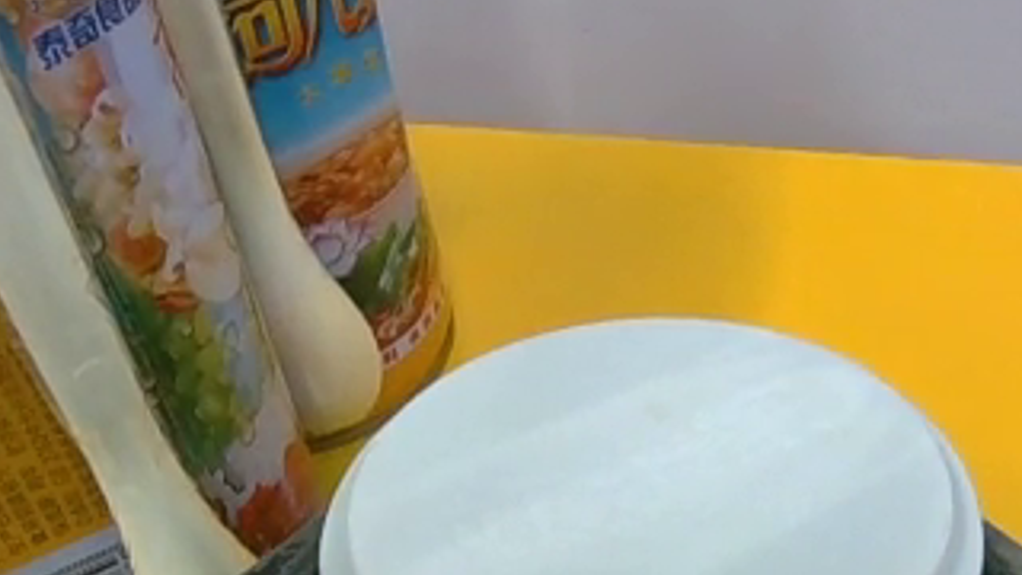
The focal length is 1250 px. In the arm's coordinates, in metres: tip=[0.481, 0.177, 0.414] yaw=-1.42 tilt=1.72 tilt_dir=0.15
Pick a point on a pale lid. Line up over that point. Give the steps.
Pale lid: at (653, 570)
Spot straight below the gripper: (654, 547)
Gap right in the image ≈ 0.001 m
Gap up in the image ≈ -0.028 m
Image right, in the arm's axes = (cos(yaw), sin(yaw)) = (cos(-1.42), sin(-1.42)) = (0.150, -0.989)
Image up, in the arm's axes = (-sin(yaw), cos(yaw)) = (0.989, 0.150)
Move = gap right × image right + gap up × image up = 0.001 × (0.150, -0.989) + (-0.028) × (0.989, 0.150) = (-0.028, -0.005) m
Goal = tip + move = (0.481, 0.177) + (-0.028, -0.005) = (0.453, 0.172) m
Length of the move = √((-0.028)² + (-0.005)²) = 0.028 m
Lined up before moving (within 0.02 m)? 0.028 ≥ 0.02, so no
